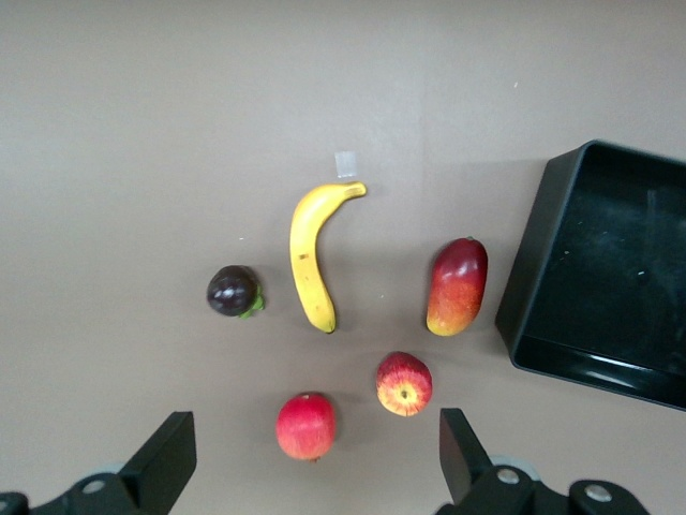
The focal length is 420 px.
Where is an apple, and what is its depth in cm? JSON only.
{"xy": [403, 378], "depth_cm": 48.6}
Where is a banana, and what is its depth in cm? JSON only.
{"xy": [315, 208], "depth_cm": 47.8}
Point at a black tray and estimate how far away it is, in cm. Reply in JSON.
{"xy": [592, 311], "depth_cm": 51.3}
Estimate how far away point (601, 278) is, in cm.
50.5
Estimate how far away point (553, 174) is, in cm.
45.4
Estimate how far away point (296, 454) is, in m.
0.51
